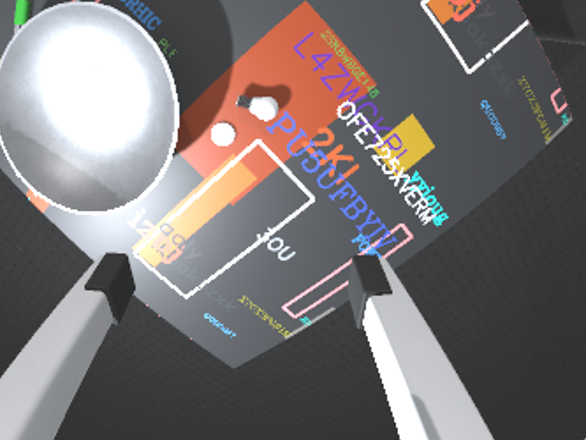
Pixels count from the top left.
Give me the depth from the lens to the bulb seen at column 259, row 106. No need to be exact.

About 0.28 metres

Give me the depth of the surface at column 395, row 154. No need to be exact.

About 0.33 metres

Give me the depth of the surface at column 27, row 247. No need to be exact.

About 1.10 metres

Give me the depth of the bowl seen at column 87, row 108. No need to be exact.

About 0.29 metres

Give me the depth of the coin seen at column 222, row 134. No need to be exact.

About 0.31 metres

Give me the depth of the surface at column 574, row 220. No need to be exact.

About 1.15 metres

